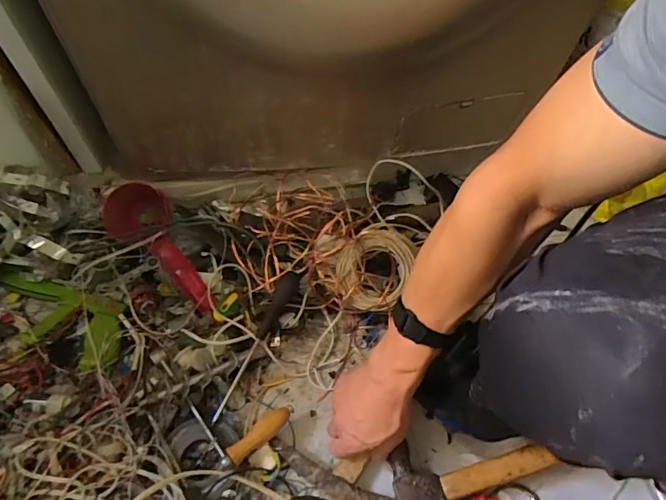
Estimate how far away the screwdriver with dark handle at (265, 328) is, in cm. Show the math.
Edge pixels: (290, 271), (216, 422)
Physical size: about 22.3 cm
Apparent size = sqrt((290 - 216)^2 + (422 - 271)^2) = 168 px
Focal length: about 460 px
Distance = focal length * physical size / apparent size = 460 * 22.3 / 168 = 61.1 cm
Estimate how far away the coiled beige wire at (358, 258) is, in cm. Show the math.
Edge pixels: (373, 225), (373, 311)
Physical size: about 12.3 cm
Apparent size = 311 - 225 = 86 px
Distance = focal length * physical size / apparent size = 460 * 12.3 / 86 = 65.8 cm
